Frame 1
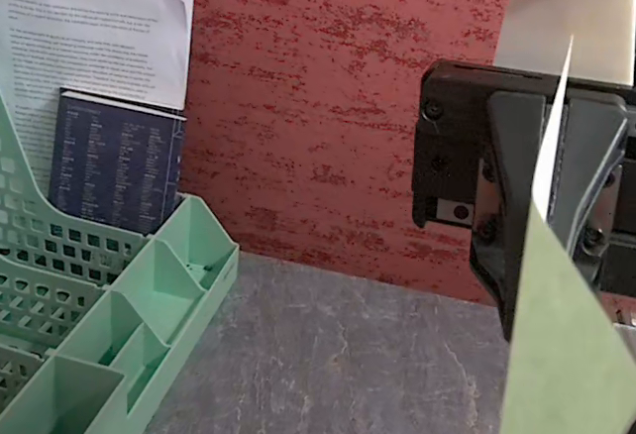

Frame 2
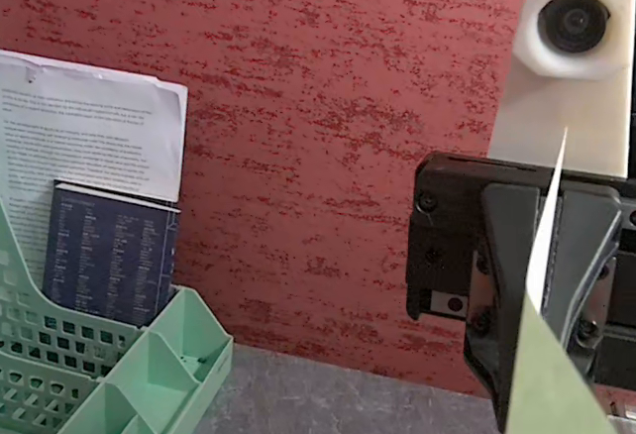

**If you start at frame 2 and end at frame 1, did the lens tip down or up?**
Down.

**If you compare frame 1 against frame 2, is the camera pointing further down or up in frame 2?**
Up.

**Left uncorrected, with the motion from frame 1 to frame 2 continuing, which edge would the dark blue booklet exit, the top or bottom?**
Bottom.

